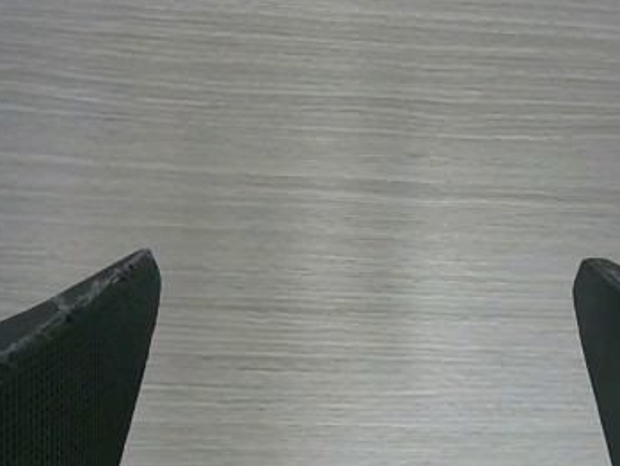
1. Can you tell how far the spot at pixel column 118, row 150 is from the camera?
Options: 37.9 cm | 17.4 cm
37.9 cm
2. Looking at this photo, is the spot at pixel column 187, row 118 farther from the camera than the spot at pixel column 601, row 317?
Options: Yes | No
Yes
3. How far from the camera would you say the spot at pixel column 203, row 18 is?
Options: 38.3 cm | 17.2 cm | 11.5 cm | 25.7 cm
38.3 cm
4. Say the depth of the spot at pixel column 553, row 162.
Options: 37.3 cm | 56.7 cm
37.3 cm
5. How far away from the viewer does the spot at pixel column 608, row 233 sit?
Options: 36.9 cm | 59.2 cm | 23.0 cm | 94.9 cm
36.9 cm
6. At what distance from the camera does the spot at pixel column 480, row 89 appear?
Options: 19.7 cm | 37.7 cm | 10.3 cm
37.7 cm
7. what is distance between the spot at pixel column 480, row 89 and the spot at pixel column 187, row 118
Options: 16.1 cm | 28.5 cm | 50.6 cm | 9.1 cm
16.1 cm
